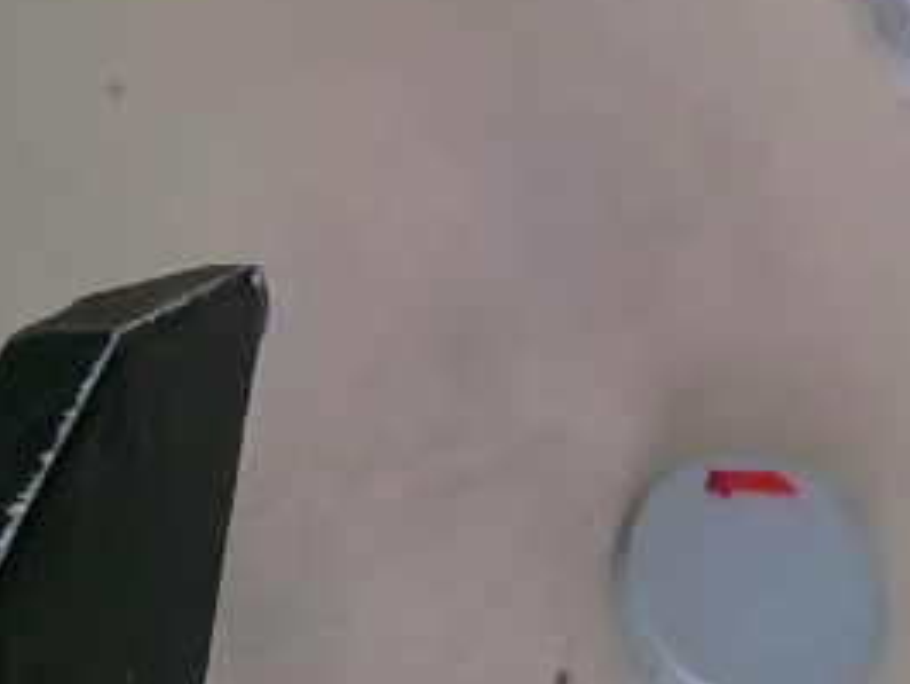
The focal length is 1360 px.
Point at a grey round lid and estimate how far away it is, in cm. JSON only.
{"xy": [750, 582], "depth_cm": 23.5}
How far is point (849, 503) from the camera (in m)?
0.259
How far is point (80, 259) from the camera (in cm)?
25.8
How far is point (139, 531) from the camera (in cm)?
7.6
